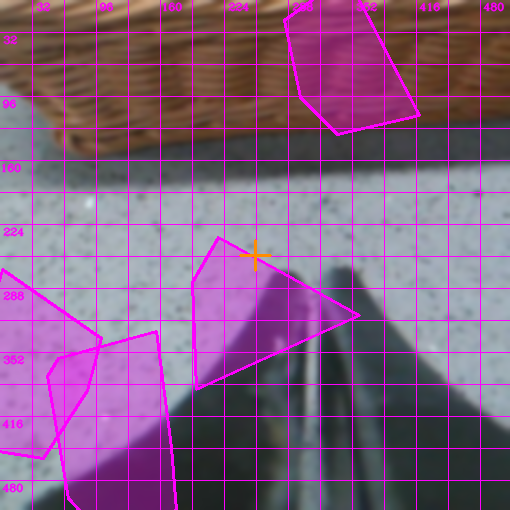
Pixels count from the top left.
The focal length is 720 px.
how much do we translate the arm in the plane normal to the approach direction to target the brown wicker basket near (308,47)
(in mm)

2 mm right, 28 mm up.

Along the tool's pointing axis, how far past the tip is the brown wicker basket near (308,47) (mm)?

101 mm.

